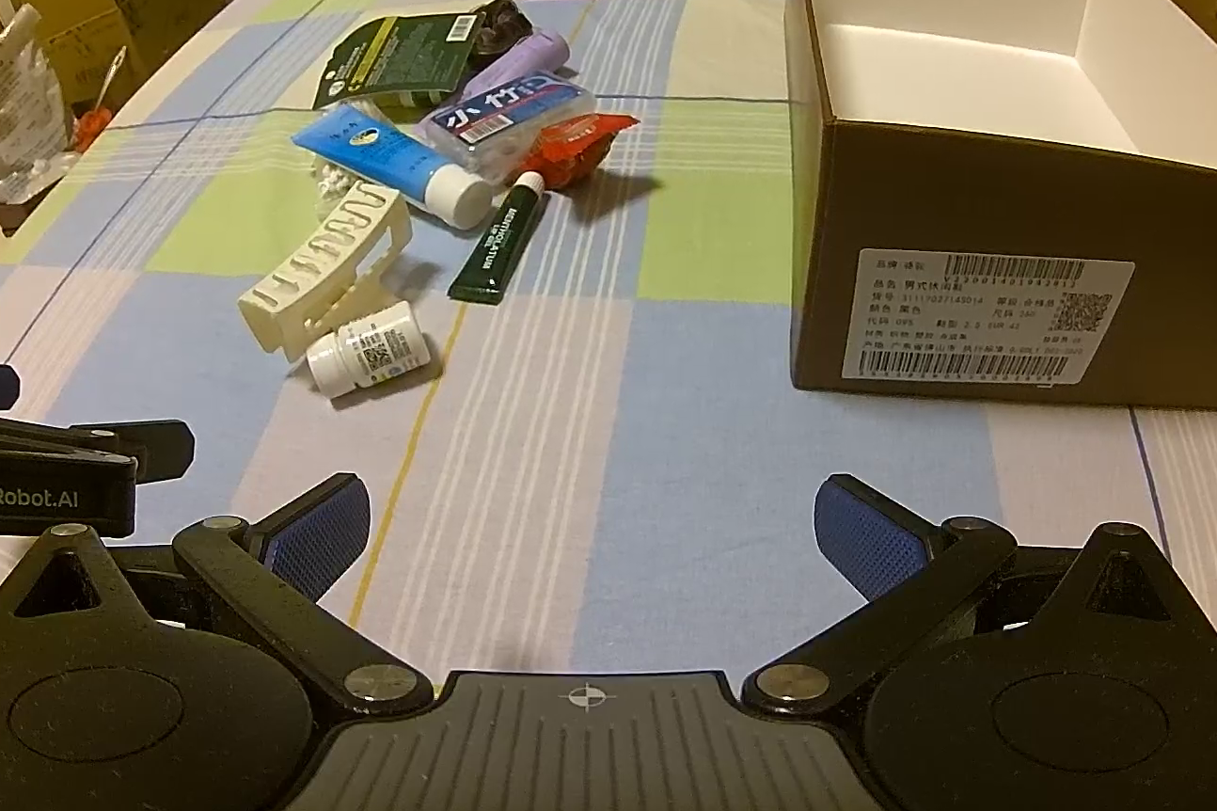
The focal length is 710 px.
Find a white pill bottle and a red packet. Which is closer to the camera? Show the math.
White pill bottle: at (370, 357), depth ≈ 27.3 cm
Red packet: at (579, 141), depth ≈ 33.2 cm
Compare the depths: 27.3 < 33.2
Answer: white pill bottle
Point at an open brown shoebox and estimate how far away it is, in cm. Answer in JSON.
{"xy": [1012, 245], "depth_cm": 19.0}
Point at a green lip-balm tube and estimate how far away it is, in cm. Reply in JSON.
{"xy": [501, 245], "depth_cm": 32.9}
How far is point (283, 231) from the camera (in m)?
0.375
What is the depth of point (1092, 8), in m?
0.390
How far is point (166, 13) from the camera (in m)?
1.152
